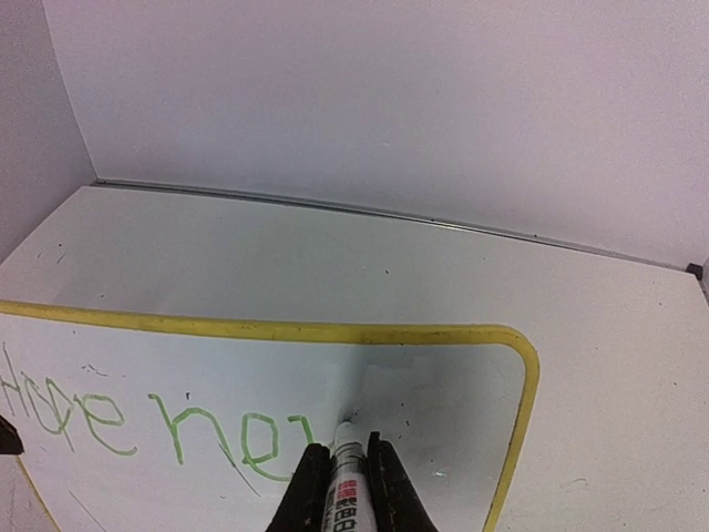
Operator: Tell me how far into the scene the white marker located at <349, 471> sits, measured from the camera.
Robot: about 7.6 centimetres
Operator: what is distance between the white marker located at <349, 471> and the surface at <588, 67>
Robot: about 47.2 centimetres
Operator: Which is farther away in this picture, the surface at <399, 178> or the surface at <222, 197>?
Robot: the surface at <222, 197>
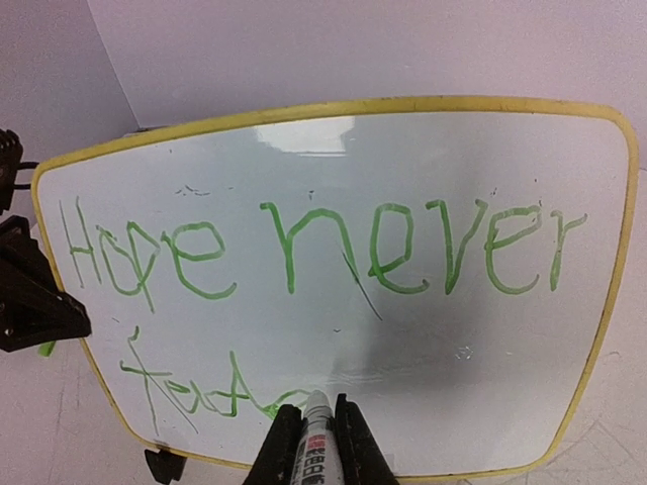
Operator: Tell me how far into the scene the whiteboard located at <485, 374> sits, measured from the camera.
Robot: about 15.1 centimetres
Operator: what is distance between the marker located at <314, 449> and the whiteboard located at <485, 374>
Robot: about 12.1 centimetres
Operator: Which is farther away in this picture, the surface at <448, 115> or the marker located at <314, 449>?
Robot: the surface at <448, 115>
